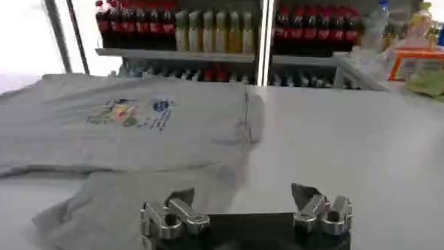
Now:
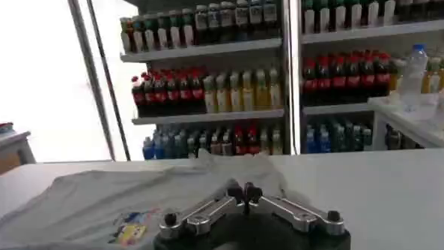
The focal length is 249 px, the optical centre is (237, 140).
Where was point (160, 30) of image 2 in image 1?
out of view
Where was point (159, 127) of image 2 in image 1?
[125, 62]
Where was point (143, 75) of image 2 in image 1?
[109, 0]
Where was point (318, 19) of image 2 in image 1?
out of view
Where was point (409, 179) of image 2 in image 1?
[347, 110]
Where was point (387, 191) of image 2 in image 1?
[327, 116]
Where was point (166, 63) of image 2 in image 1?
out of view
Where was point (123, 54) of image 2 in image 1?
out of view
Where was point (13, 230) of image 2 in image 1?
out of view
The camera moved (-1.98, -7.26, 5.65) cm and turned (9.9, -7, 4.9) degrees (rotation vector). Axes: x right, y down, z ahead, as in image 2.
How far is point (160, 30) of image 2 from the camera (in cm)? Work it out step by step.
In image 1: out of view, so can't triangulate
Estimated depth ≈ 132.5 cm
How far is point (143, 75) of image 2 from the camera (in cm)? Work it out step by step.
In image 1: (109, 0)
Lens distortion: small
Without the rotation = (109, 0) rotated by (-9.9, 7, -4.9) degrees = (145, 66)
Parallax in y = 66 − 75 = -9 px, too small to triangulate
Estimated depth ≈ 152.9 cm
